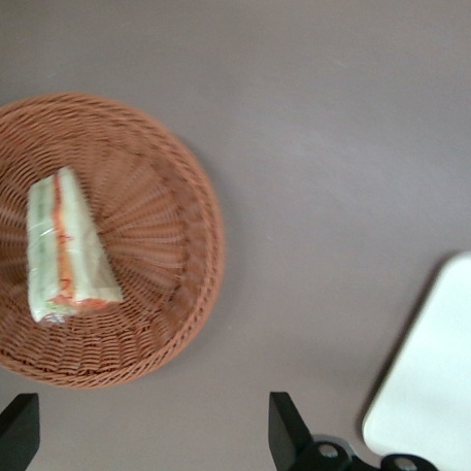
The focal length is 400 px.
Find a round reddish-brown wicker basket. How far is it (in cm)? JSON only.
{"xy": [148, 191], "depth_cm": 41.3}
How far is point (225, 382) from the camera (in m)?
0.468
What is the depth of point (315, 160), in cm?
43.3
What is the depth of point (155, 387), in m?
0.464
